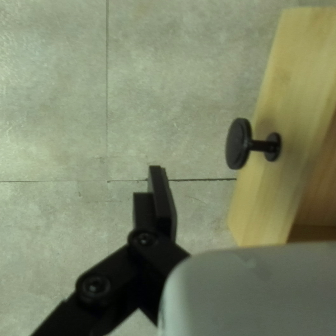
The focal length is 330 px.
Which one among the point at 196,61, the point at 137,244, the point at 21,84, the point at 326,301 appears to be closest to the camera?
the point at 326,301

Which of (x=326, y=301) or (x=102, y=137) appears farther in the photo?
(x=102, y=137)

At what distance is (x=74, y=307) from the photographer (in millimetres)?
90

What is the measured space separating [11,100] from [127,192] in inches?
5.62

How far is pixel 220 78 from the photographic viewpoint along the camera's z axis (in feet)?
1.011

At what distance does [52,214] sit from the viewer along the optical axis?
0.334 meters

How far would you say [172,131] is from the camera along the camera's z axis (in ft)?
1.053

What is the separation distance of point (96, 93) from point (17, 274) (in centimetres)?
22.5

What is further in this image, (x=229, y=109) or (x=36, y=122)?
(x=229, y=109)

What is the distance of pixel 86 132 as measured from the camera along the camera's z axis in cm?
30.5

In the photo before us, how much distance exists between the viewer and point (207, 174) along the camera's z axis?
0.347 m

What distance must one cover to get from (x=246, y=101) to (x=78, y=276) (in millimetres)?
261

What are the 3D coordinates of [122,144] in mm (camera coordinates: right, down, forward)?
(-44, -22, 316)

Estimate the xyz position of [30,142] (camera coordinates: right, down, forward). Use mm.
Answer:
(-128, -24, 299)

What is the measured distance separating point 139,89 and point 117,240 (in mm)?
166

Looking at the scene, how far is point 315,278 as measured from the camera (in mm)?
77

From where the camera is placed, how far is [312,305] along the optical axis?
0.232 feet

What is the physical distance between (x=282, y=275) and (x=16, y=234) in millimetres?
322

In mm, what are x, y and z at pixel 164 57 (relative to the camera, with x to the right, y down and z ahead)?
(-3, -95, 290)

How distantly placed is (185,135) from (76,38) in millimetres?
132

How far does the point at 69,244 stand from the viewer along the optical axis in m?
0.353

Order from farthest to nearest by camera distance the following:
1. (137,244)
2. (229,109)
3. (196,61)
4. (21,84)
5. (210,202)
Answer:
(210,202) > (229,109) > (196,61) > (21,84) > (137,244)

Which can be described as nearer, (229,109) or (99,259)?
(229,109)
